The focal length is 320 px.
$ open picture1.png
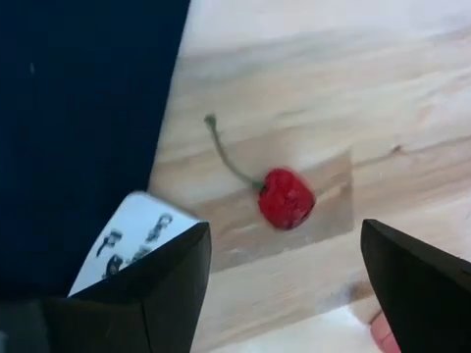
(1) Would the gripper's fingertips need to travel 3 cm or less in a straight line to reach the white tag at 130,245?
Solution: no
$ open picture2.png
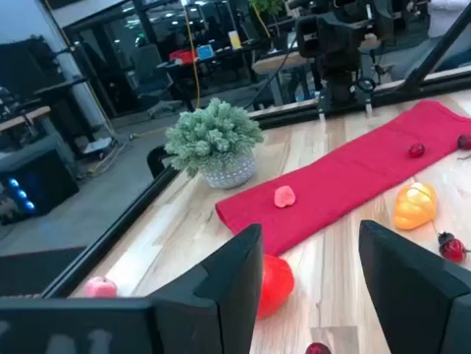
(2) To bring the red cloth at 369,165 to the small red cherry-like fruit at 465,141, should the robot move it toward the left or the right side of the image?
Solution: right
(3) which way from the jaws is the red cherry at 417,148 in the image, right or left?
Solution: right
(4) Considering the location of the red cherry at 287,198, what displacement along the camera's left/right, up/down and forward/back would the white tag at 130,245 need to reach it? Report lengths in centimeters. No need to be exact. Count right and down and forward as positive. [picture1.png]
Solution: +6, -2, +0
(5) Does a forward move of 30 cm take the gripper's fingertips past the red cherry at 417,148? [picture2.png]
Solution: no
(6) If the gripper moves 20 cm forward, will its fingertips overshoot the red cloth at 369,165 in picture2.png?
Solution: no
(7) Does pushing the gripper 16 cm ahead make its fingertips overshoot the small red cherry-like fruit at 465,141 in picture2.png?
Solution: no
